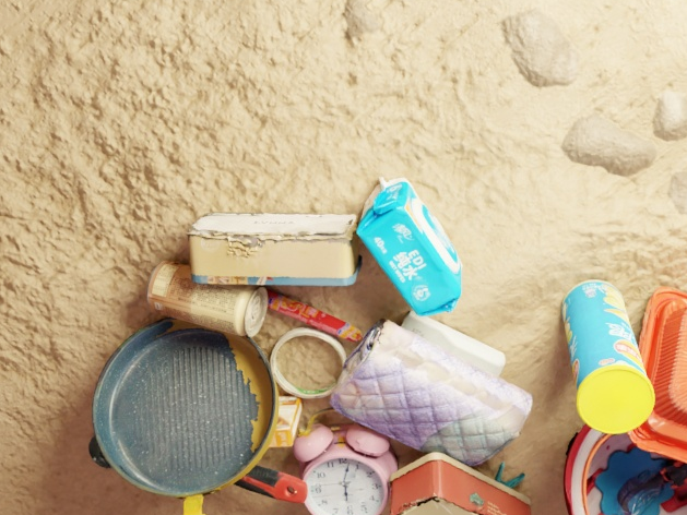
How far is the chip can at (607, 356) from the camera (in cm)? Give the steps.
Edges: (576, 284), (627, 432)
Physical size across the line of sight ≈ 15.7 cm
Size in pixels = √((627 - 576)² + (432 - 284)²) = 157 px
Focal length ≈ 1000 px
Depth = focal length × physical size / size in pixels = 1000 × 15.7 / 157 = 100.0 cm
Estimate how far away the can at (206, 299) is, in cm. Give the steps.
Edges: (148, 281), (265, 316)
Physical size across the line of sight ≈ 13.0 cm
Size in pixels = √((265 - 148)² + (316 - 281)²) = 122 px
Depth = focal length × physical size / size in pixels = 1000 × 13.0 / 122 = 106.6 cm
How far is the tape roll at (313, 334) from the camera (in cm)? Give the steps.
Edges: (269, 356), (347, 356)
Physical size across the line of sight ≈ 8.7 cm
Size in pixels = 347 - 269 = 78 px
Depth = focal length × physical size / size in pixels = 1000 × 8.7 / 78 = 111.5 cm
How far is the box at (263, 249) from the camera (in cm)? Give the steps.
Edges: (189, 253), (359, 255)
Physical size across the line of sight ≈ 17.4 cm
Size in pixels = √((359 - 189)² + (255 - 253)²) = 170 px
Depth = focal length × physical size / size in pixels = 1000 × 17.4 / 170 = 102.4 cm
